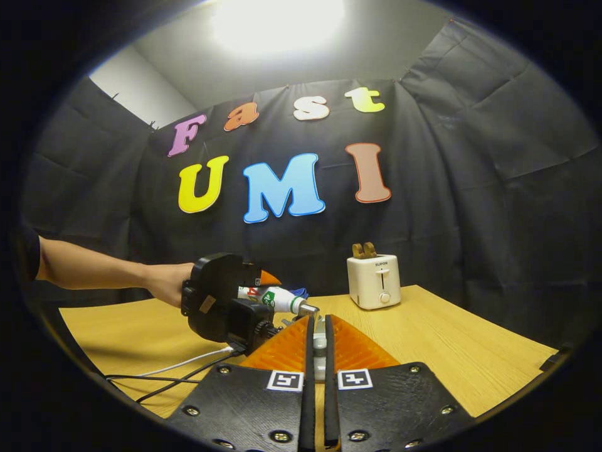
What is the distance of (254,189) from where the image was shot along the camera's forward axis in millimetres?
862

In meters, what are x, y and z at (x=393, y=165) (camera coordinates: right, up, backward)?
(0.408, 0.311, -0.783)

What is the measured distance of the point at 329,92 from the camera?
968 mm

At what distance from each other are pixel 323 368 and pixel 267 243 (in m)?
0.769

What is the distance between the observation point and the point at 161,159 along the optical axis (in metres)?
1.010

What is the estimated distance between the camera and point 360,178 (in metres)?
0.802

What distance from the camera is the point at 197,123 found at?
3.564ft

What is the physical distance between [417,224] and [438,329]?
0.553m

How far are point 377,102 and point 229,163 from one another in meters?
0.908

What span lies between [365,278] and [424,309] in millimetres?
195

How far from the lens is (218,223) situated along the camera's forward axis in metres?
0.864

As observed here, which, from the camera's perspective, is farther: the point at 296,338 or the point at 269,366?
the point at 296,338

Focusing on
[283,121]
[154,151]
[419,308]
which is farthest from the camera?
[154,151]

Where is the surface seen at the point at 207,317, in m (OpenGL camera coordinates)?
(-0.102, -0.109, -0.175)

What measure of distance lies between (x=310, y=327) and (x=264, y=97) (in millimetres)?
1454

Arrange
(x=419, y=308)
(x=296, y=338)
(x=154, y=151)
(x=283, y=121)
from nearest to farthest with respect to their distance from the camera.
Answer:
(x=296, y=338) → (x=419, y=308) → (x=283, y=121) → (x=154, y=151)

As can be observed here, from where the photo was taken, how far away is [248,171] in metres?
0.890

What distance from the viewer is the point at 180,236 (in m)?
0.871

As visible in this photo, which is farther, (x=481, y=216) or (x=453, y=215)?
(x=453, y=215)

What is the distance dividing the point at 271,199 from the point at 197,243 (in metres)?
0.432

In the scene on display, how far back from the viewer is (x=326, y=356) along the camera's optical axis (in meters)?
0.079

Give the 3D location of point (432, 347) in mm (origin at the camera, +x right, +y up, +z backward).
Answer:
(211, -225, -211)

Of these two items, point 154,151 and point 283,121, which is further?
point 154,151
